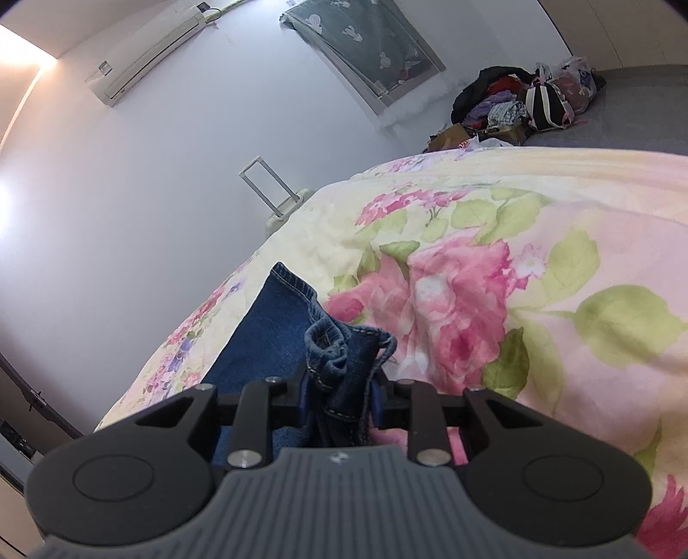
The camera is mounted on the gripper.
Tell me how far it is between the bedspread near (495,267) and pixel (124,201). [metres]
About 2.15 metres.
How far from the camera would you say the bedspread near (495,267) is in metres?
About 0.17 metres.
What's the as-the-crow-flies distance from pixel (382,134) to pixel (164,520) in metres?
About 2.30 metres.
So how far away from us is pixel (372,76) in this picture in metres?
About 1.91 metres.
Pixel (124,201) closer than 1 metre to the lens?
No.
